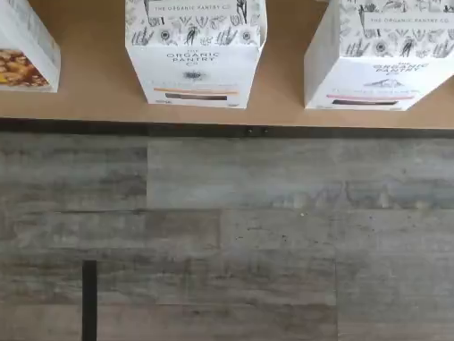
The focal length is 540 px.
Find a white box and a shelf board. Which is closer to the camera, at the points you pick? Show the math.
White box: pixel (195, 33), depth ≈ 47.1 cm
Shelf board: pixel (100, 89), depth ≈ 65.4 cm
Depths: 47.1 < 65.4
Answer: white box
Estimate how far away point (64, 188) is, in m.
0.714
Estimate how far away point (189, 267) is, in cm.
69.8
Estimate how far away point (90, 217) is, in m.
0.708
